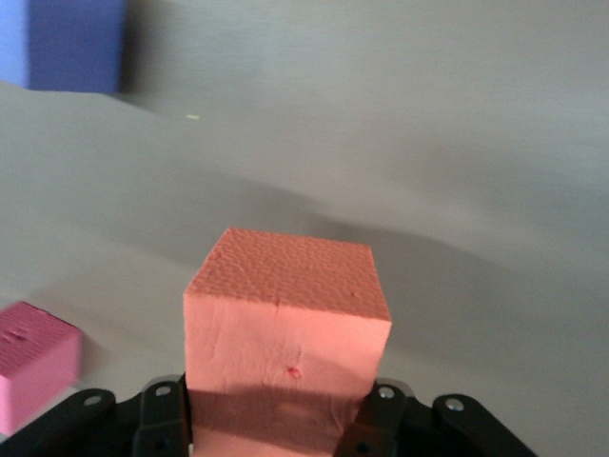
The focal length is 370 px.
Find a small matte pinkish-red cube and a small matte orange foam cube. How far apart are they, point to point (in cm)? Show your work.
Small matte pinkish-red cube: pixel (39, 343), depth ≈ 27.7 cm
Small matte orange foam cube: pixel (288, 321), depth ≈ 10.5 cm
Offset in the image plane ≈ 20.6 cm
Depth offset = 27.7 - 10.5 = 17.2 cm
Total distance = √(offset in the image plane² + depth offset²) = √(20.6² + 17.2²) = 26.8 cm
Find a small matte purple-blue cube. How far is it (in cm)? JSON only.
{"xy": [60, 45], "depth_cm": 17.5}
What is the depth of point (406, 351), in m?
0.23
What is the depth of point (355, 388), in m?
0.11
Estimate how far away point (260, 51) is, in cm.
19.3
